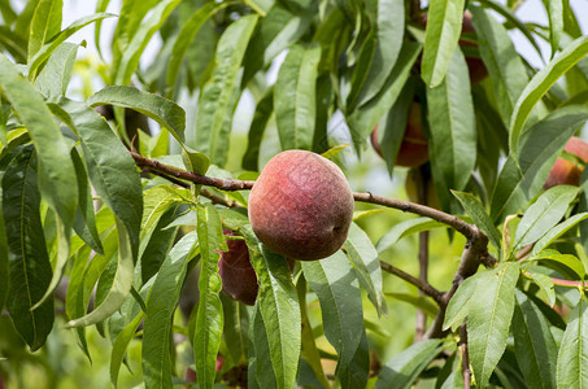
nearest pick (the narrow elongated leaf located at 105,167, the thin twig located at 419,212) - the narrow elongated leaf
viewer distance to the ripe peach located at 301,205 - 67.1 centimeters
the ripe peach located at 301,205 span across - 6.8 centimeters
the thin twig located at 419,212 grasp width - 0.7 centimeters
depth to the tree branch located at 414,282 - 85.9 centimeters
